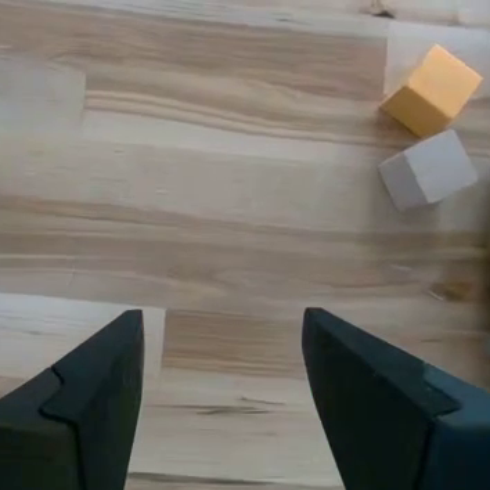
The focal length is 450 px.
### Cropping slivers off the image's lower edge, which object is lost sooner, the orange block at (432,87) or the tan block at (428,169)?
The tan block

### After a horizontal flip (left swapped with right), which half of the image would the orange block at (432,87) be in, left or right?
Left

### Should a hand pushing the tan block at (428,169) toward the gripper rest on its left side, camera's view?
No

